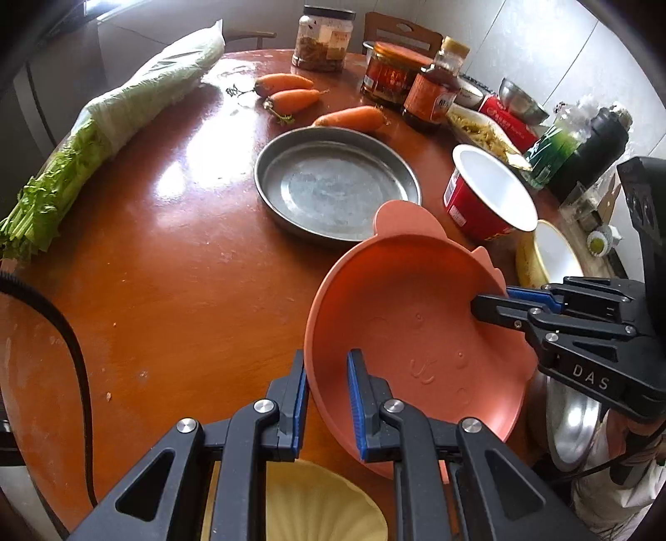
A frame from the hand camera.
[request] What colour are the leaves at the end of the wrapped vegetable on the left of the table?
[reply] Green
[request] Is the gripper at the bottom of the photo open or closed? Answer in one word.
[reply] Open
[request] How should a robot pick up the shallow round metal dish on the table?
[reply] Grip it by the rim
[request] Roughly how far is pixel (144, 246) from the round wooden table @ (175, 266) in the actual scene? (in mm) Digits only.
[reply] 38
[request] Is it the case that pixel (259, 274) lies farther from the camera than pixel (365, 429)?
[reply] Yes
